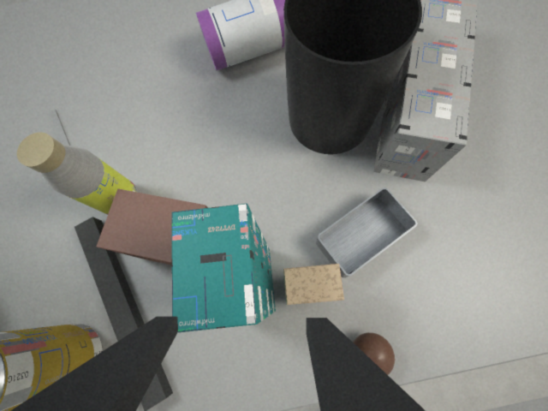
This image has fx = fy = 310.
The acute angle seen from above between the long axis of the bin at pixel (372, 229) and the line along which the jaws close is 36 degrees.
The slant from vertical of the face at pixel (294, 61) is 0 degrees.
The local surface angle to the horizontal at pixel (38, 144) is 0 degrees.
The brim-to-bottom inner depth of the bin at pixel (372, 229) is 1.2 inches.
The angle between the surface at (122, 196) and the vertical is 90 degrees.
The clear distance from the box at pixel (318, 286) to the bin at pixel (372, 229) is 0.5 inches.
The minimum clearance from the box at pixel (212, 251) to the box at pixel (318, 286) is 0.6 inches.
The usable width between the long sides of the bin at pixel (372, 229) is 1.9 inches.
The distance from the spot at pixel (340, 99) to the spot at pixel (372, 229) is 5.9 inches.
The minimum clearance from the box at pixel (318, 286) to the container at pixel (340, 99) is 5.5 inches.
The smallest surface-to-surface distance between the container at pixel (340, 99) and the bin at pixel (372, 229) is 2.5 inches.
